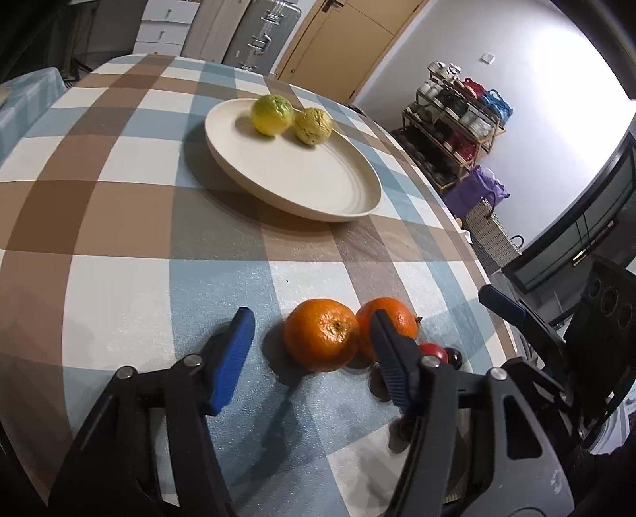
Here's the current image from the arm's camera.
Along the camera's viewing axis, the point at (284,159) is 27.8 centimetres out.
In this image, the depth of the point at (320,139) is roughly 31.1 centimetres.
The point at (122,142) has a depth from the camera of 17.3 centimetres.
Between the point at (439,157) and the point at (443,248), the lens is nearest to the point at (443,248).
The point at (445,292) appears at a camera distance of 29.6 centimetres.
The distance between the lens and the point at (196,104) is 27.2 centimetres.
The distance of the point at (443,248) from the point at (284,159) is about 29.4 centimetres.
